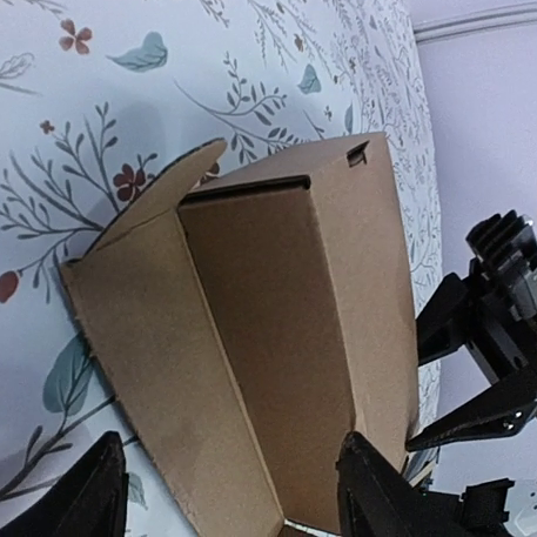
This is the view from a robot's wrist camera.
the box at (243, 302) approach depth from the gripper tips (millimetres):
51
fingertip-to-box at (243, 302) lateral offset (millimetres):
right by 4
